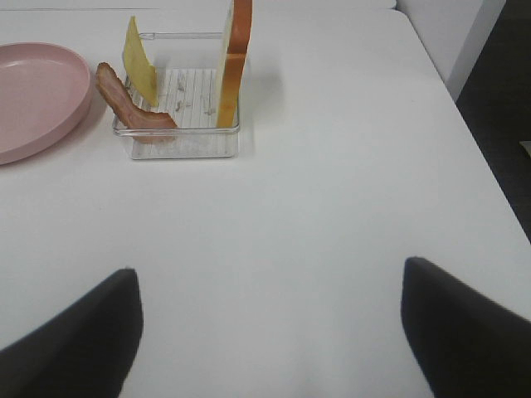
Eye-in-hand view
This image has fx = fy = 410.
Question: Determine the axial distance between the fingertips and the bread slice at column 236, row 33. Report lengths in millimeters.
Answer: Approx. 341mm

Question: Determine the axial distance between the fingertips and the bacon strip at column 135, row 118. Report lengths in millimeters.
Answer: Approx. 345mm

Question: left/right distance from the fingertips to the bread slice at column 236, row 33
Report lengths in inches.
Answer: 0.8in to the left

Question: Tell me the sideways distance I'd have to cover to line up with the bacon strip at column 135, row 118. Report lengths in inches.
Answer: 5.2in to the left

